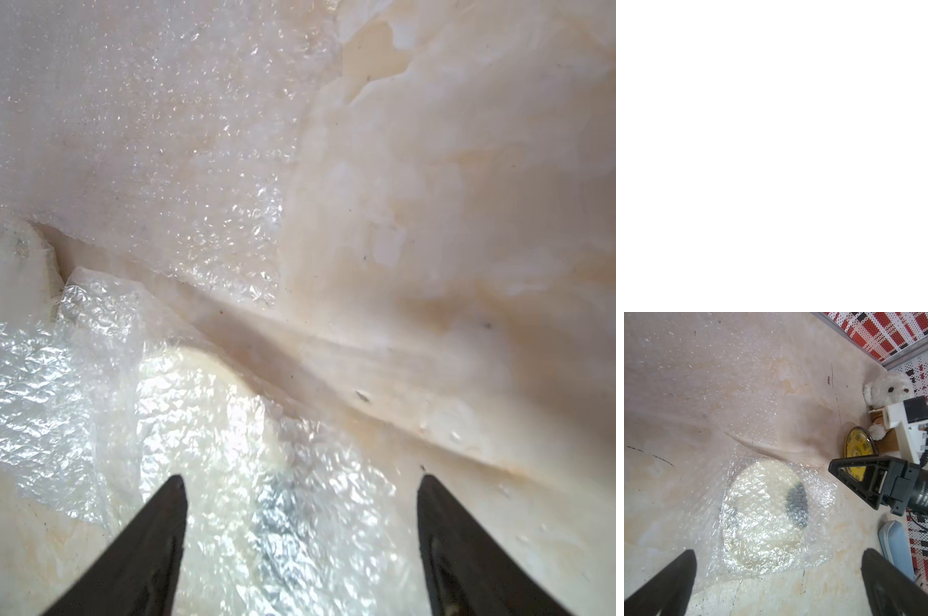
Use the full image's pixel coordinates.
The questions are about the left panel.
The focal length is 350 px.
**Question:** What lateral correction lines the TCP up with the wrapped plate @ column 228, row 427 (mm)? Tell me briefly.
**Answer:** Maybe 31 mm left.

